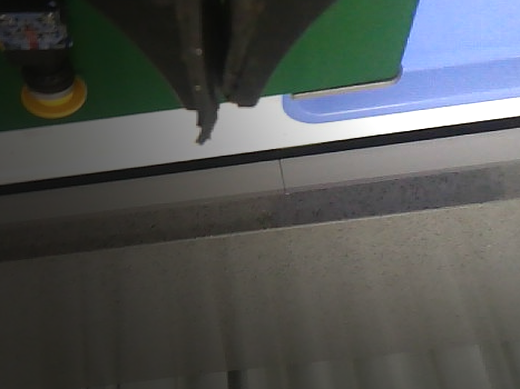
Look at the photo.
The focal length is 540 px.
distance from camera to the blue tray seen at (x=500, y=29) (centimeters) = 46.5
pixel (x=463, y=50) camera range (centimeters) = 48.1
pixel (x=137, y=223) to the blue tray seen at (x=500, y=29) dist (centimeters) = 36.4
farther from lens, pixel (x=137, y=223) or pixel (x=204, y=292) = pixel (x=204, y=292)
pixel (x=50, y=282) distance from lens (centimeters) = 57.0
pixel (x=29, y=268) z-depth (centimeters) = 53.5
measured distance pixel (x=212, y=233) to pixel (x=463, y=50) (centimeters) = 27.5
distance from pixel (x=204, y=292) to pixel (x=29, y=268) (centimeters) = 20.7
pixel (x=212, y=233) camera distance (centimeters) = 52.7
